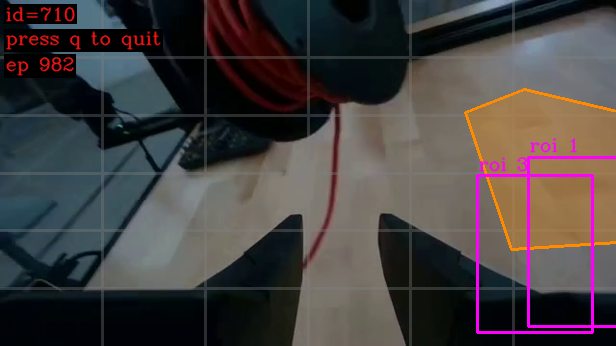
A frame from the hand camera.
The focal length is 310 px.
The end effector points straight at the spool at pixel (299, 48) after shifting 1.3 centimeters to the left and 5.8 centimeters up.
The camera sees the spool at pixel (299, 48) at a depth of 7.2 centimeters.
